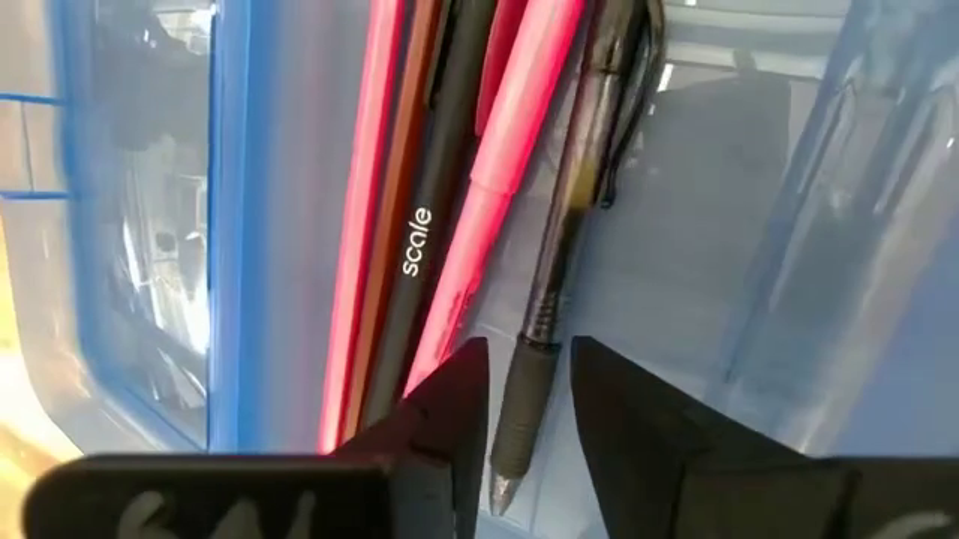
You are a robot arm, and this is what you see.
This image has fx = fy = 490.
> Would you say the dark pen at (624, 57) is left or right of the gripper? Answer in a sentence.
To bring the tool in line with the dark pen at (624, 57), nudge it right.
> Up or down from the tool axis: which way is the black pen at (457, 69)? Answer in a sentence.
To aim directly at the black pen at (457, 69), the end effector must shift, in its own frame, up.
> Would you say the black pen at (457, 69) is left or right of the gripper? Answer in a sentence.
To bring the tool in line with the black pen at (457, 69), nudge it left.
